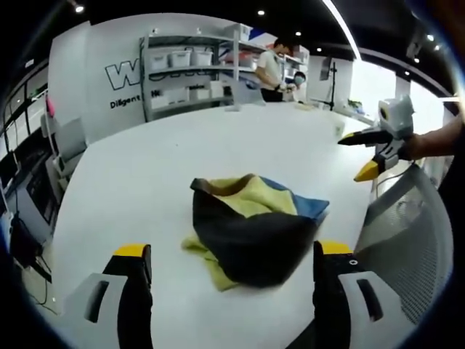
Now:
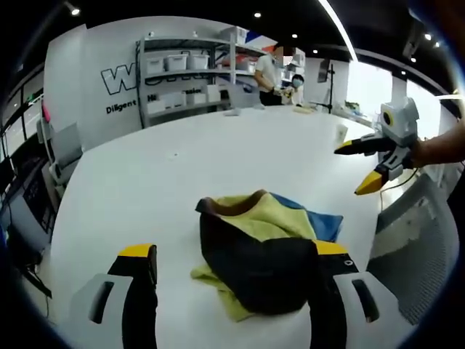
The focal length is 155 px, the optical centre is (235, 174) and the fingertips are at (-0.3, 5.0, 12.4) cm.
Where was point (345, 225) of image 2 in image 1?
[335, 210]
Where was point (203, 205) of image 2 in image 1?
[197, 183]
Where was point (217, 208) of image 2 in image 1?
[210, 188]
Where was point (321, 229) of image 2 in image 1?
[305, 209]
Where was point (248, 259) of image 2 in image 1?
[233, 230]
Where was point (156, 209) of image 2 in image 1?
[156, 192]
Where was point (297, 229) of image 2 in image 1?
[280, 207]
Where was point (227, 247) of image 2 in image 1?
[216, 221]
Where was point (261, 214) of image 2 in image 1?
[249, 195]
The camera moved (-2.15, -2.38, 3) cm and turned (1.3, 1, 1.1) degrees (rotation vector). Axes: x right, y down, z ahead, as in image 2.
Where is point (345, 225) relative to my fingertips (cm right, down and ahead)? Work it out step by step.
Same point in image 1: (335, 210)
Lens distortion: too large to triangulate
Estimated depth ≈ 24.0 cm
Right of the camera ≈ 22.2 cm
Down from the camera ≈ 10.2 cm
Offset = (right, down, depth) - fingertips = (22.2, 10.2, 24.0) - (-0.3, 5.0, 12.4) = (22.5, 5.2, 11.6) cm
Between the fingers? no
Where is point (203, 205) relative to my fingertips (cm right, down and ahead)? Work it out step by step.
Same point in image 1: (197, 183)
Lens distortion: small
Without the rotation = (197, 183) rotated by (-1.3, -1, -1.1) degrees = (194, 187)
Disparity in y = 187 - 205 = -18 px
Pixels from centre = 187 - 174 = 13 px
Depth = (focal length × move down - pixels from centre × move ahead) / disparity = (155 × (-2.38) - 13 × 3) / (-18) = (-368.9 - 39) / (-18) = -407.9 / (-18) = 22.7 cm
Right of the camera ≈ -4.7 cm
Down from the camera ≈ 4.7 cm
Offset = (right, down, depth) - fingertips = (-4.7, 4.7, 22.7) - (-0.3, 5.0, 12.4) = (-4.4, -0.3, 10.3) cm
Between the fingers? no
